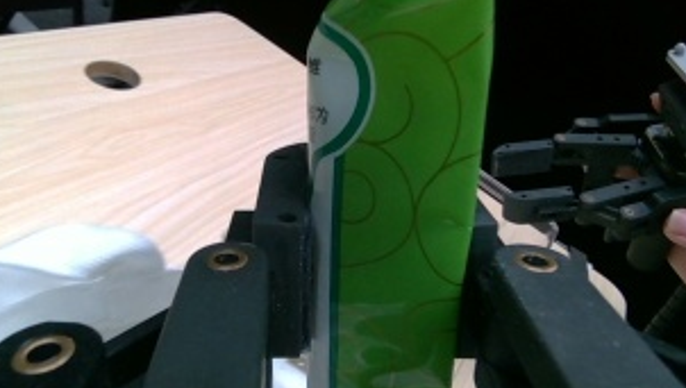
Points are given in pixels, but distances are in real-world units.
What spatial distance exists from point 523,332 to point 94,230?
154 millimetres

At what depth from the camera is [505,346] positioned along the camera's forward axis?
75 millimetres

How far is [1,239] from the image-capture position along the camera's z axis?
10.99 inches

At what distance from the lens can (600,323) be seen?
64 mm

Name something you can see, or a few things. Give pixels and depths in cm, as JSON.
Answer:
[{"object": "packet", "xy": [400, 198], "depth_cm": 7.6}]

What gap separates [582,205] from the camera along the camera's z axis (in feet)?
0.982

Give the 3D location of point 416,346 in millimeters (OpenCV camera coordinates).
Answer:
(12, 26, 84)

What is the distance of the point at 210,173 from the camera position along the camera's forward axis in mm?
402

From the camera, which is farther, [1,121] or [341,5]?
[1,121]

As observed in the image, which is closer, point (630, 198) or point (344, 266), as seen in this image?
point (344, 266)

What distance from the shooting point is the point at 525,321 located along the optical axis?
65mm

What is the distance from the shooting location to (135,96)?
0.436 metres

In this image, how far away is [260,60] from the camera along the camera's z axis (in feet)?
1.960

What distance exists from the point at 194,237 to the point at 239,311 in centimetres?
29.7

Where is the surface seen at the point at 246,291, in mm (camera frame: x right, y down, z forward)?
(-13, 13, 67)

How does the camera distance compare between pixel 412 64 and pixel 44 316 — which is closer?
pixel 412 64

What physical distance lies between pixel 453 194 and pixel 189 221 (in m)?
0.307

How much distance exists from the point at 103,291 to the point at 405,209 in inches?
5.88
